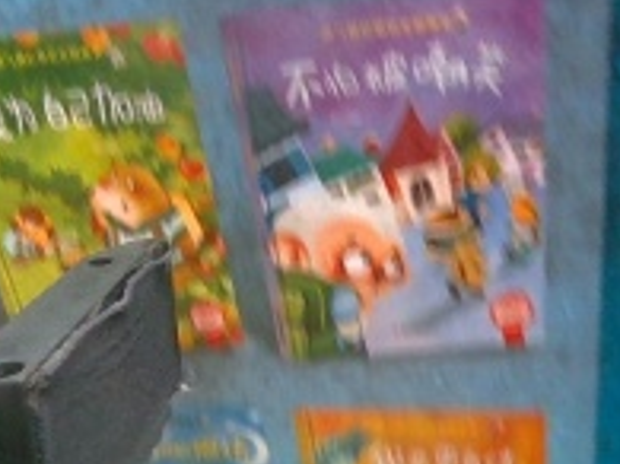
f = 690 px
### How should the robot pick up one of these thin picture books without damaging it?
Grip it gently by an edge and keep it flat so the cover doesn't bend or crease.

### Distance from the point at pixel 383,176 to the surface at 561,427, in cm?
5.1

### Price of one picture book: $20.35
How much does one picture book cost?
$20.35

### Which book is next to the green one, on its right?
The purple book showing a house with a red roof is to the right of the green book.

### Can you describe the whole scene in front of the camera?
Several colorful illustrated children's books with Chinese titles are laid out on a blue surface. Two are mostly in view, while two more are cut off at the bottom of the photo. A dark gray gripper part reaches in from the lower left.

